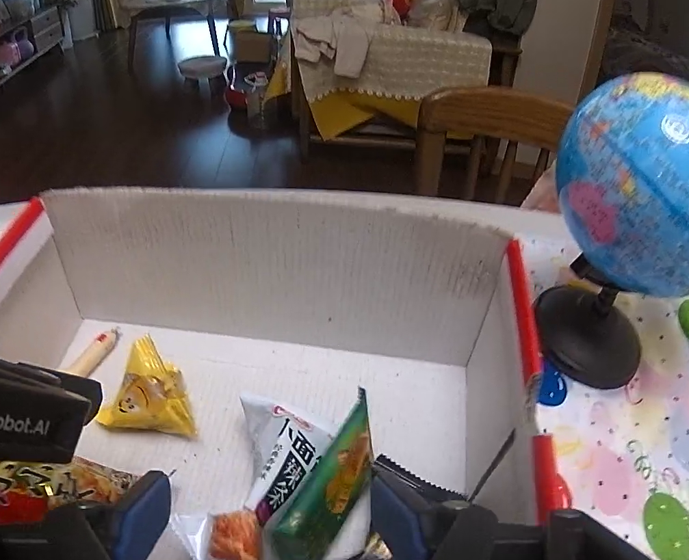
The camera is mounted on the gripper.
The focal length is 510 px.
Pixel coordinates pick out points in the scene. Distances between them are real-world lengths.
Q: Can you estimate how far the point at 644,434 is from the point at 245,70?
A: about 272.8cm
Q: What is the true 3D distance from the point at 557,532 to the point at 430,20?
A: about 200.0cm
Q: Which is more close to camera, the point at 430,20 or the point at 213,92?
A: the point at 430,20
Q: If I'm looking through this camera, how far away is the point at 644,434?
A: about 30.3cm
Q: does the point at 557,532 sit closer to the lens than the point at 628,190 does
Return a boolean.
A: true
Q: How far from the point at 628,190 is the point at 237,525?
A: about 25.2cm
